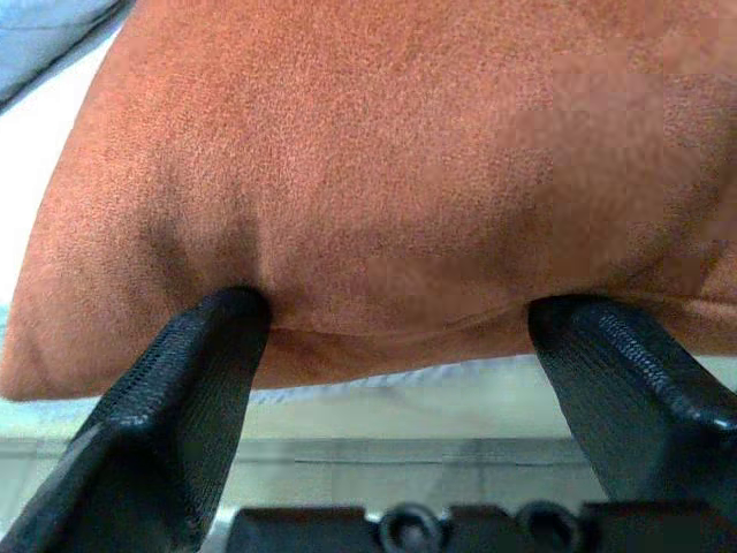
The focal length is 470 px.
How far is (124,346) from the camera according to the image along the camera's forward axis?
0.342 feet

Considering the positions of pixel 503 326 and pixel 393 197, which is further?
pixel 503 326

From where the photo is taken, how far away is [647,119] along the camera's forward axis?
0.226ft

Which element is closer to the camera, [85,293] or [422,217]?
[422,217]

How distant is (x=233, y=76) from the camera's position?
9.3 centimetres

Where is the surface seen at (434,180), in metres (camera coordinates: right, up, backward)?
(0.010, 0.015, -0.074)

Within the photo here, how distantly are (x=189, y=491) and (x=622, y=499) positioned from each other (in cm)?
6.5

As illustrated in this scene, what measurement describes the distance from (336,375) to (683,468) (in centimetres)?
8.0

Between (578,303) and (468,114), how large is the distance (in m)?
0.040

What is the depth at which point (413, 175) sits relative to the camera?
0.075 m

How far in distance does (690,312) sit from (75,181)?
0.128m

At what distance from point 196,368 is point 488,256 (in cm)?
4.9

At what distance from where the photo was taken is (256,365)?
9.5 cm

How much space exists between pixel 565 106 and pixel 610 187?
0.046 ft

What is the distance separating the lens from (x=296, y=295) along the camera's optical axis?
0.092 m

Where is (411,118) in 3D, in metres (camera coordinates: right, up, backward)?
(0.007, 0.026, -0.077)

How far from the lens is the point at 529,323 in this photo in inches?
3.98

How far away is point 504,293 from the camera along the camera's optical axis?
0.085 metres

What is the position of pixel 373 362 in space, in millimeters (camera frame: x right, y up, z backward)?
(1, -23, -119)

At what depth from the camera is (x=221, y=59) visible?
9.6 centimetres

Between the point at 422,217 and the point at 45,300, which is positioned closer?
the point at 422,217
